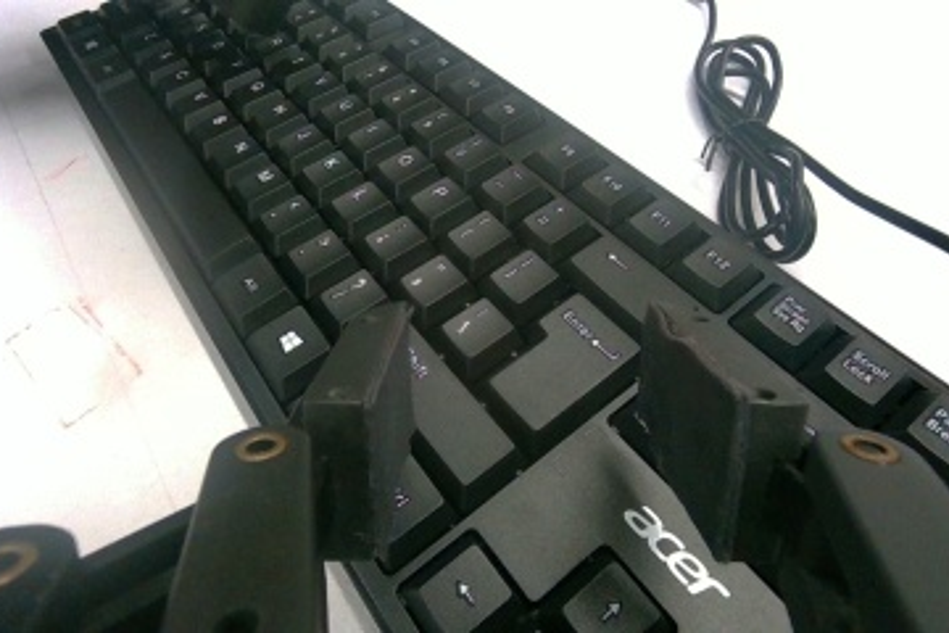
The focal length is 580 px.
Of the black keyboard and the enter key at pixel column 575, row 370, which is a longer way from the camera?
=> The black keyboard sits farther back.
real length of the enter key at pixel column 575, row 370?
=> Estimated 3.4 cm.
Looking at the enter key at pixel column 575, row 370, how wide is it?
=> Around 2.0 cm, I'd say.
